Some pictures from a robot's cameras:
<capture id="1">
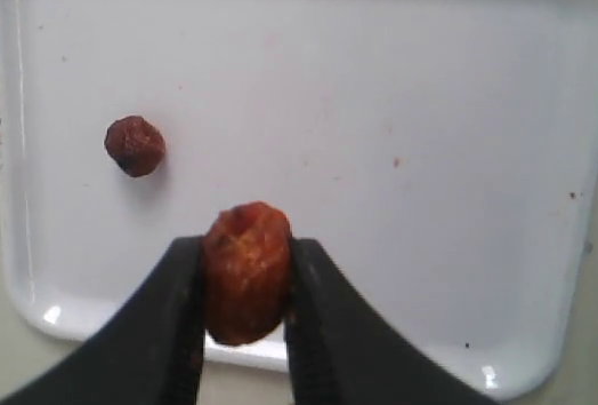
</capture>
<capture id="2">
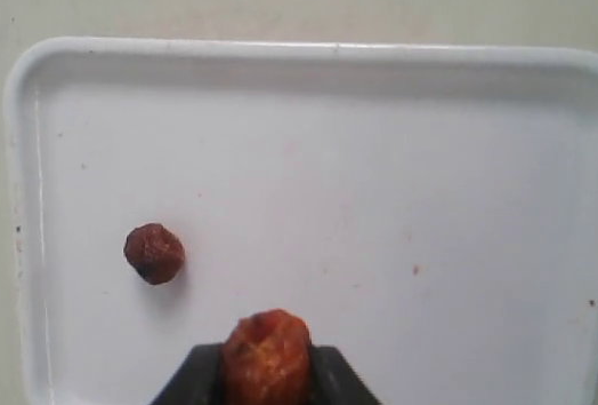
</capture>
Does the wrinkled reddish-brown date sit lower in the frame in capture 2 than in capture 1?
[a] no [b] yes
b
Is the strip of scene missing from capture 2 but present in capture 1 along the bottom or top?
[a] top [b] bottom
b
